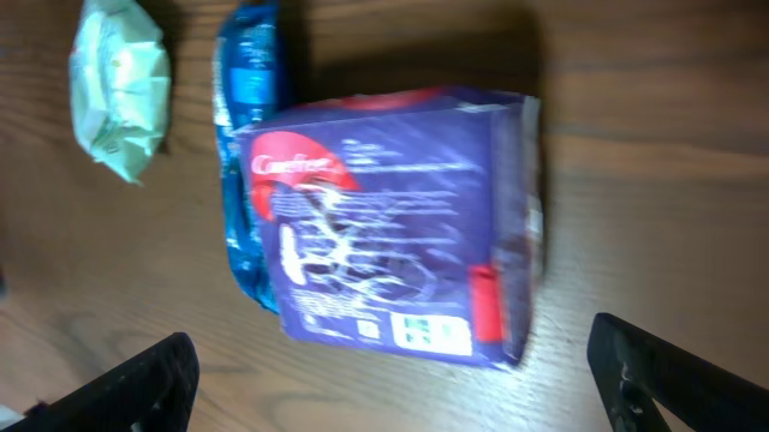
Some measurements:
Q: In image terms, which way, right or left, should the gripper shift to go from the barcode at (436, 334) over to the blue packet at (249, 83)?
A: left
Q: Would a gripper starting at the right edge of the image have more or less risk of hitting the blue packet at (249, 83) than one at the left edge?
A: less
